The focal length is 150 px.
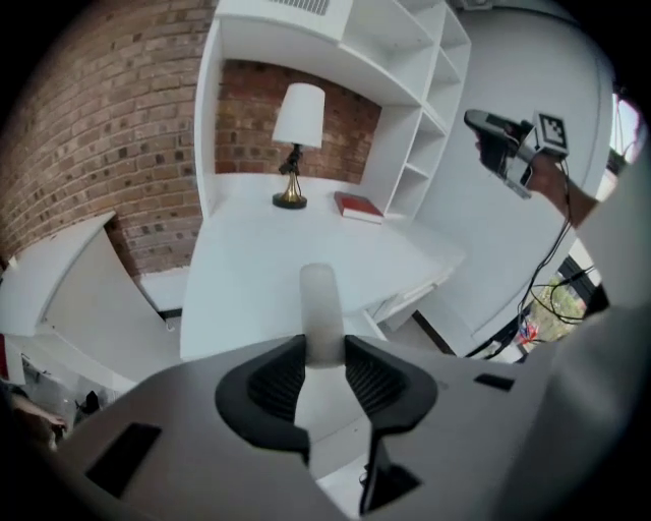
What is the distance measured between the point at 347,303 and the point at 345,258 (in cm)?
12.9

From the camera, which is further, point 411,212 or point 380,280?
point 411,212

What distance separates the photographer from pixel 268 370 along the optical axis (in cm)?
6.8

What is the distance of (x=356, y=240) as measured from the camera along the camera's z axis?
443mm

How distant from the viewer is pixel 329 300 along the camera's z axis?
0.121m

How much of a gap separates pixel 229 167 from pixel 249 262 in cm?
53.2

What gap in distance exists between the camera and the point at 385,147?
0.599m

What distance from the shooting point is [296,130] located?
34.8 centimetres

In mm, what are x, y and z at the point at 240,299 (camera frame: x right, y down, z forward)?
(-133, 63, 218)

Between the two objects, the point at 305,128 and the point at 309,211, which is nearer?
the point at 305,128

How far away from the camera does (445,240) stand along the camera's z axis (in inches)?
27.86

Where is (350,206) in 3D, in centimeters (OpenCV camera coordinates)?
(9.8, -21.2, 58.5)

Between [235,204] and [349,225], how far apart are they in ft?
1.321

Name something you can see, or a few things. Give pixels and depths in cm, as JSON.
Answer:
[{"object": "small white cylinder", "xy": [319, 304], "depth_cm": 11.8}]

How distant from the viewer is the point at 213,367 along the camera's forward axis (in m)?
0.055

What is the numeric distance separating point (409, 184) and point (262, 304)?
977 millimetres

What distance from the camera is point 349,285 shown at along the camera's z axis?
11.60 inches

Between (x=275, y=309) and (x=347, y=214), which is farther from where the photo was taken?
(x=347, y=214)
